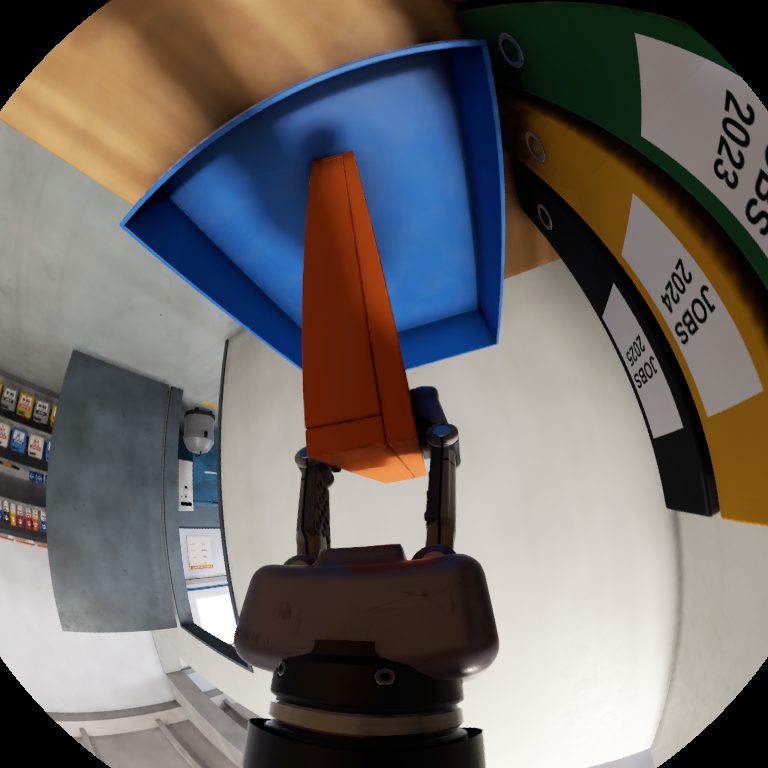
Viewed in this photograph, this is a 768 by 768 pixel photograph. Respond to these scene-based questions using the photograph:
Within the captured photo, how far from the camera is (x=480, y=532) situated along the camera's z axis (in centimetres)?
69.7

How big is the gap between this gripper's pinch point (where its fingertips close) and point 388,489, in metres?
0.81

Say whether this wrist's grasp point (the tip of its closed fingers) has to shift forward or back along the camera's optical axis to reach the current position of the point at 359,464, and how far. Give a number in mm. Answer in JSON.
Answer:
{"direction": "back", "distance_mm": 21}

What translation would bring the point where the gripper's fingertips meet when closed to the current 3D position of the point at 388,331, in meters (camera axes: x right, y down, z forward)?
(0.004, -0.037, -0.034)

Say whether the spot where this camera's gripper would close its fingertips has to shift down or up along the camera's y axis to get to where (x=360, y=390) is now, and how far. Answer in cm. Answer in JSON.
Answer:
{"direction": "up", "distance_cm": 1.7}

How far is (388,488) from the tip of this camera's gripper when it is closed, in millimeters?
810

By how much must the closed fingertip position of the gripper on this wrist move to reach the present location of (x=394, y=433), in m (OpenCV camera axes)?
(0.005, -0.005, -0.048)

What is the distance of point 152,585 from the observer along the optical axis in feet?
3.90

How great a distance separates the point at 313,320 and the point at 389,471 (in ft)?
0.28

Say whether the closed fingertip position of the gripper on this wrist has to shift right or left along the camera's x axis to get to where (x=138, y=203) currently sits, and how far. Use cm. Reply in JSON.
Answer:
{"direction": "left", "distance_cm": 16.1}

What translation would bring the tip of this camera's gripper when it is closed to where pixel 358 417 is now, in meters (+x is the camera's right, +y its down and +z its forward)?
(-0.005, -0.009, -0.044)

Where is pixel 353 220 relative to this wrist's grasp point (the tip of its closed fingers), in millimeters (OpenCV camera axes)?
(-13, -100, -4)

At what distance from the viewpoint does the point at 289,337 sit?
0.34 m

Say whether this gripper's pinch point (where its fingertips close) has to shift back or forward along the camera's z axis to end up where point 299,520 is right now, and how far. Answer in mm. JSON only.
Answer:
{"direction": "back", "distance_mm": 52}

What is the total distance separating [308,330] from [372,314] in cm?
2.4

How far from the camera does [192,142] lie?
0.13 meters

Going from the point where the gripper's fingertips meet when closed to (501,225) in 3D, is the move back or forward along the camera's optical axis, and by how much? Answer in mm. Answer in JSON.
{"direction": "forward", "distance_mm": 65}

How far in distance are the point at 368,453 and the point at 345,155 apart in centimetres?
21.1

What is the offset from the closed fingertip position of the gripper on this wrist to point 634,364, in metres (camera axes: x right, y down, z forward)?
(0.174, -0.032, 0.013)

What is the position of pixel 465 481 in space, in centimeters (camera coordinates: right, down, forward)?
(23.6, 28.3, 76.8)
